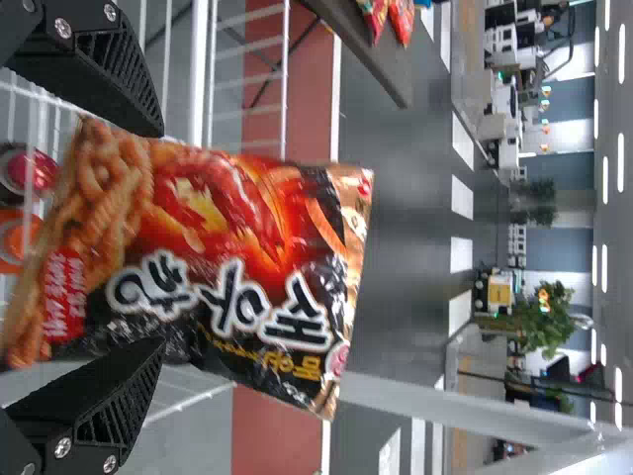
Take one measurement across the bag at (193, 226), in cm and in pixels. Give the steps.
Actual span ≈ 13.3 cm
Opposite edges: (172, 360), (206, 149)
Span in pixels = √((206 − 172)² + (360 − 149)²) = 214 px
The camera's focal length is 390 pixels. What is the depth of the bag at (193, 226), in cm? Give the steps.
Depth = focal length × actual span ÷ span in pixels = 390 × 13.3 ÷ 214 = 24.2 cm
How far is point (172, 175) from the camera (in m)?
0.240
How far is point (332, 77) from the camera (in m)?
2.534
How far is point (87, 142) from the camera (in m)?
0.239
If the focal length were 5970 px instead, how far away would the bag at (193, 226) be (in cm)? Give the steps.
Depth = focal length × actual span ÷ span in pixels = 5970 × 13.3 ÷ 214 = 371.0 cm
